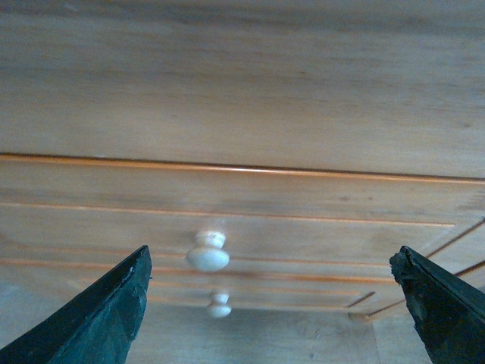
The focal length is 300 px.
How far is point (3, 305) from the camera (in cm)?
47.2
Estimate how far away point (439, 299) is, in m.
0.079
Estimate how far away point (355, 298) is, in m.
0.306
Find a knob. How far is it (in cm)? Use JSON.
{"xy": [206, 257], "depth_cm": 17.0}
